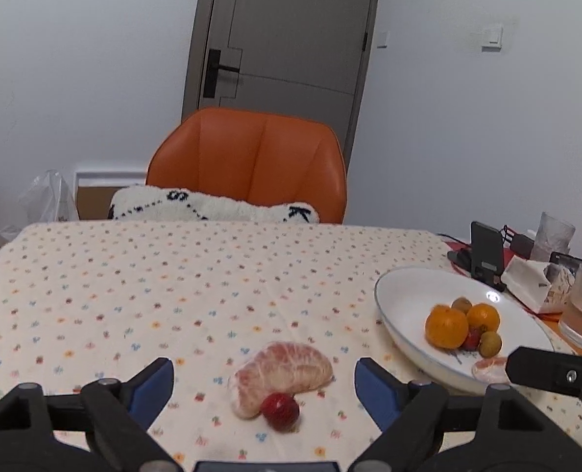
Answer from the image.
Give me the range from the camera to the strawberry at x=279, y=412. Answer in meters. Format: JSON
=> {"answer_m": 0.208}
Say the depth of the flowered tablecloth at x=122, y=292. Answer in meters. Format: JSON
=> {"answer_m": 0.325}
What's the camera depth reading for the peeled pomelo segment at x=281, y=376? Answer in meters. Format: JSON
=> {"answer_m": 0.244}
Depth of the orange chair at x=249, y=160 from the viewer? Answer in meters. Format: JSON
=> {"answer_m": 0.885}
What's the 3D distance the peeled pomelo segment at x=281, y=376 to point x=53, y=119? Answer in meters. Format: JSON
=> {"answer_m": 1.672}
